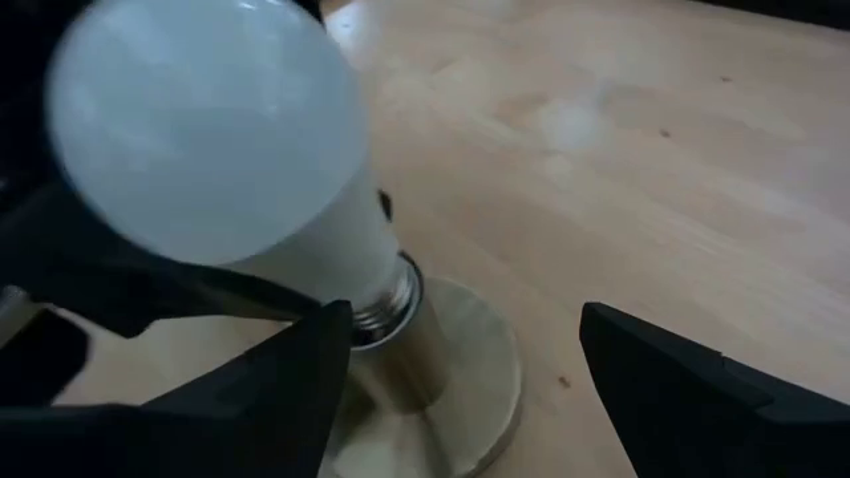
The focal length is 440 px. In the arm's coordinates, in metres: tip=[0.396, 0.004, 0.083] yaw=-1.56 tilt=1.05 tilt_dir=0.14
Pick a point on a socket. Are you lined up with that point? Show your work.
Socket: at (425, 365)
Spot straight below the gripper: (501, 410)
Gap right in the image: about -0.024 m
Gap up in the image: about 0.008 m
Image right, in the arm's axes = (cos(yaw), sin(yaw)) = (cos(-1.56), sin(-1.56)) = (0.011, -1.000)
Image up, in the arm's axes = (-sin(yaw), cos(yaw)) = (1.000, 0.011)
Move = gap right * image right + gap up * image up = -0.024 * (0.011, -1.000) + 0.008 * (1.000, 0.011) = (0.008, 0.024) m
New position = tip + move = (0.396, 0.004) + (0.008, 0.024) = (0.404, 0.028) m
Distance to move = sqrt(0.008^2 + 0.024^2) = 0.025 m
Lined up (within 0.02 m)? 0.025 >= 0.02, so no
